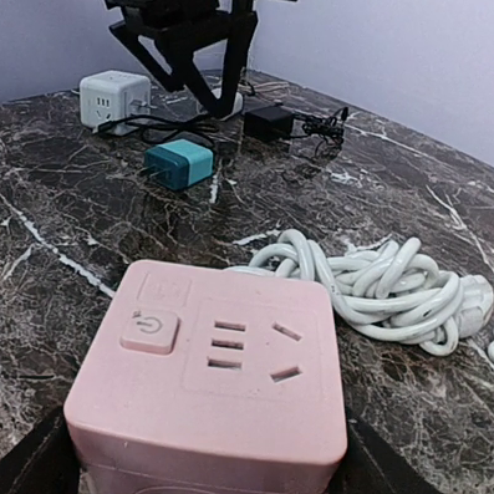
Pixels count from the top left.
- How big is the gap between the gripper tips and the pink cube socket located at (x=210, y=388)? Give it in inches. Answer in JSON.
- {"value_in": 0.7}
